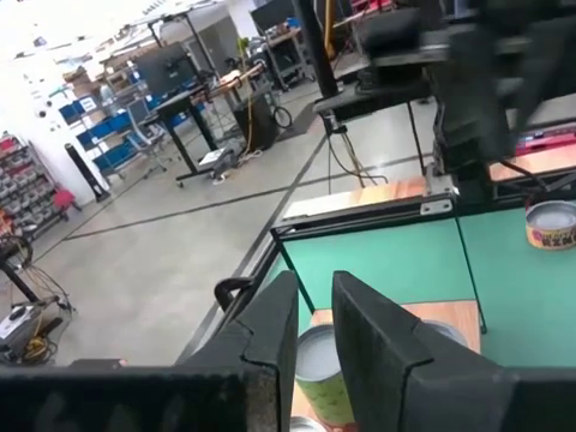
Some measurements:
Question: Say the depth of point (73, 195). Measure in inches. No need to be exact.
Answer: It's 215 in away.

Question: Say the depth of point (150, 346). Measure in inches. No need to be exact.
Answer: It's 89 in away.

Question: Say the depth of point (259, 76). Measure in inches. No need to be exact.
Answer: It's 210 in away.

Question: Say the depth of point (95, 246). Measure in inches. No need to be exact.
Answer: It's 167 in away.

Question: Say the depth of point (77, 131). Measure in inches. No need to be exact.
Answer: It's 209 in away.

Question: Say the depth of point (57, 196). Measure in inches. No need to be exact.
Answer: It's 211 in away.

